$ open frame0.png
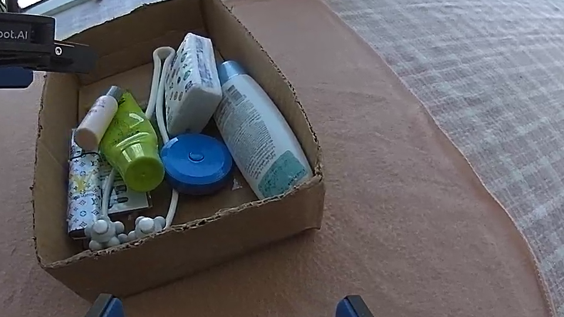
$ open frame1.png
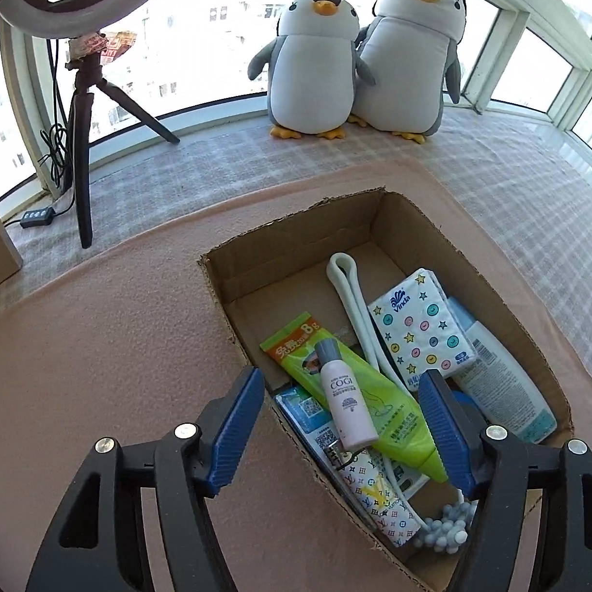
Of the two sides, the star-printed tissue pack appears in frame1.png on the right.
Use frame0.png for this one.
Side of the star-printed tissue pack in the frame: left.
